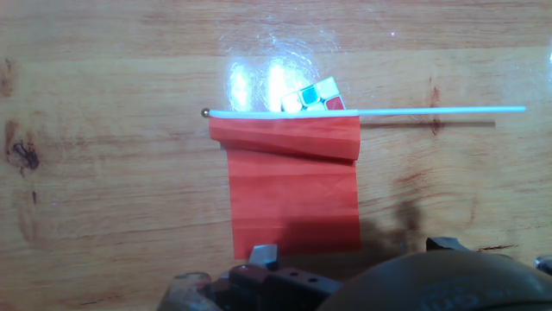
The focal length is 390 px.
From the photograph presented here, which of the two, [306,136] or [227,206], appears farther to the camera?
[227,206]

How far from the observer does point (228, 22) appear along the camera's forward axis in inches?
16.59

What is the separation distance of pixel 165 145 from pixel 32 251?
0.182m

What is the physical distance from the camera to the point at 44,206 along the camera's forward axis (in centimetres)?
42.1

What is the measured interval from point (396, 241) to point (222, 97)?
0.246 metres

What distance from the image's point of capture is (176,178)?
424 mm

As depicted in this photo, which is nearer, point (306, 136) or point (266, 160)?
point (306, 136)

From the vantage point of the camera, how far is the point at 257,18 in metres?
0.421

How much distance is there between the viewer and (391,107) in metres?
0.423

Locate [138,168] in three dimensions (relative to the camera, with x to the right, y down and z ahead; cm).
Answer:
(-15.5, 1.2, 42.4)

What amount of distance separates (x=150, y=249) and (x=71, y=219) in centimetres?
9.0

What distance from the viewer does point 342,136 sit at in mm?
358

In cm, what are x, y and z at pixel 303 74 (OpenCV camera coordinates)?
(2.3, -9.0, 42.2)

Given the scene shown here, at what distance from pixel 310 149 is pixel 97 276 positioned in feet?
0.886

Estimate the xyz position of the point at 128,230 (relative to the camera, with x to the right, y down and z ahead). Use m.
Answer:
(-0.165, 0.078, 0.424)

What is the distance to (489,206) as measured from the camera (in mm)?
426

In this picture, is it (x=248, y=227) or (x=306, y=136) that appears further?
(x=248, y=227)

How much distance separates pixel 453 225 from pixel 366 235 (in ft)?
0.312

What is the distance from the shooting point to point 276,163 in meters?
0.422

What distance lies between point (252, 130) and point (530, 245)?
0.328m

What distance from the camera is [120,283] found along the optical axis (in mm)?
425
